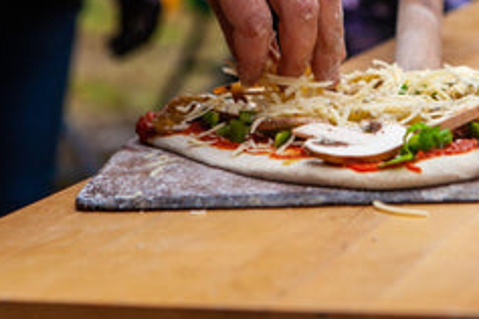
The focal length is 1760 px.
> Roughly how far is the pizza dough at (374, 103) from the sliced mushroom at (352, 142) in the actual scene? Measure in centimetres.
It comes to 7.5 centimetres.
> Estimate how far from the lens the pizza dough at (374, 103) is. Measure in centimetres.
114.4 centimetres from the camera.
